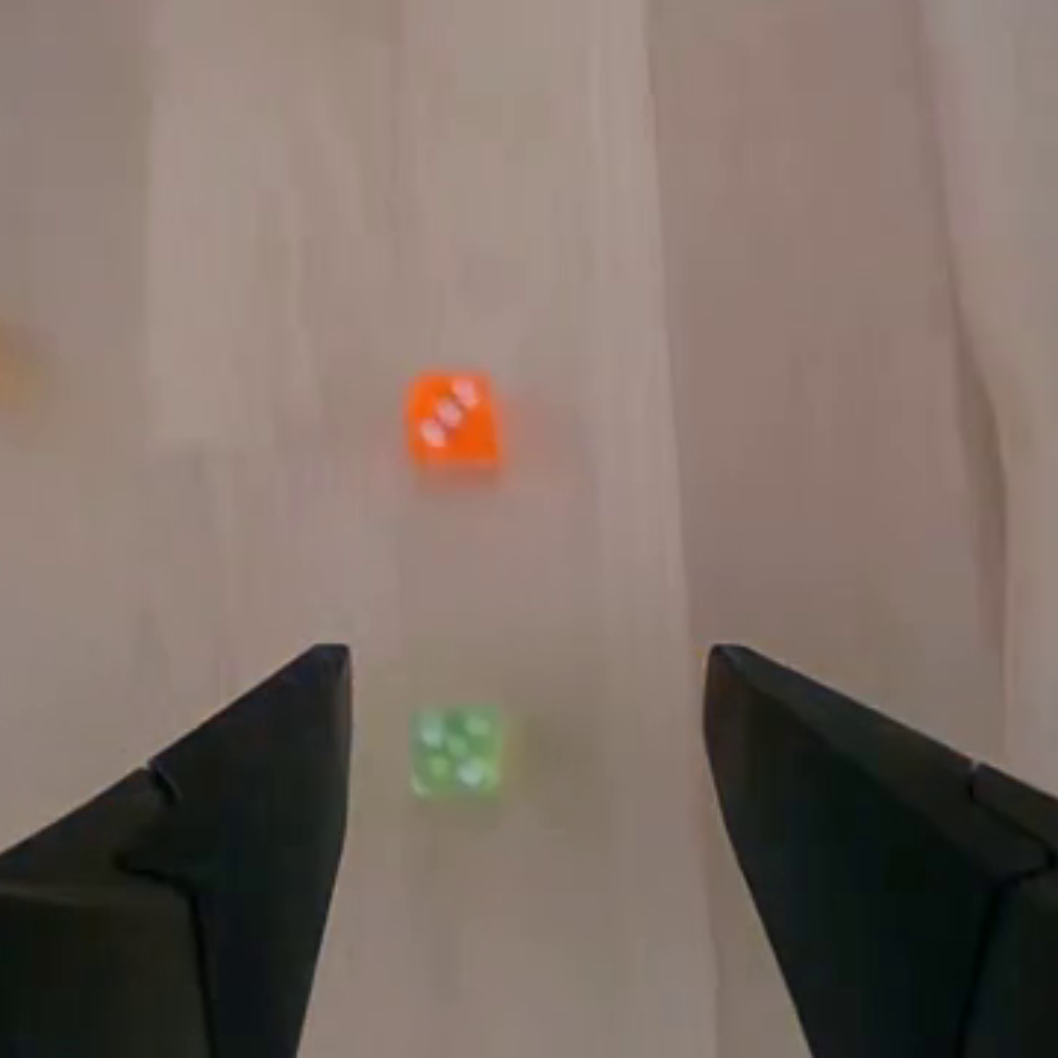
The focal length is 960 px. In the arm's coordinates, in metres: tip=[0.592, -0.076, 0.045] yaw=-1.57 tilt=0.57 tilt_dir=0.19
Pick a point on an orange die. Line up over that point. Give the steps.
Orange die: pixel (451, 401)
Going straight down, the gripper lands at: (553, 692)
Error right in the picture ≈ -0.015 m
Error up in the picture ≈ 0.047 m
Picture right, in the arm's axes = (cos(yaw), sin(yaw)) = (cos(-1.57), sin(-1.57)) = (0.001, -1.000)
Picture up, in the arm's axes = (-sin(yaw), cos(yaw)) = (1.000, 0.001)
Move = error right × picture right + error up × picture up = -0.015 × (0.001, -1.000) + 0.047 × (1.000, 0.001) = (0.047, 0.015) m
Goal = tip + move = (0.592, -0.076) + (0.047, 0.015) = (0.639, -0.061) m
Length of the move = √(0.047² + 0.015²) = 0.049 m
Lined up already (within 0.02 m)? 0.049 ≥ 0.02, so no
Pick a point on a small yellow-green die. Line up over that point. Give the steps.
Small yellow-green die: pixel (451, 733)
Going straight down, the gripper lands at: (553, 692)
Error right in the picture ≈ -0.017 m
Error up in the picture ≈ -0.006 m
Picture right, in the arm's axes = (cos(yaw), sin(yaw)) = (cos(-1.57), sin(-1.57)) = (0.001, -1.000)
Picture up, in the arm's axes = (-sin(yaw), cos(yaw)) = (1.000, 0.001)
Move = error right × picture right + error up × picture up = -0.017 × (0.001, -1.000) + (-0.006) × (1.000, 0.001) = (-0.006, 0.017) m
Goal = tip + move = (0.592, -0.076) + (-0.006, 0.017) = (0.586, -0.059) m
Length of the move = √((-0.006)² + 0.017²) = 0.018 m
Lined up already (within 0.02 m)? 0.018 < 0.02, so yes
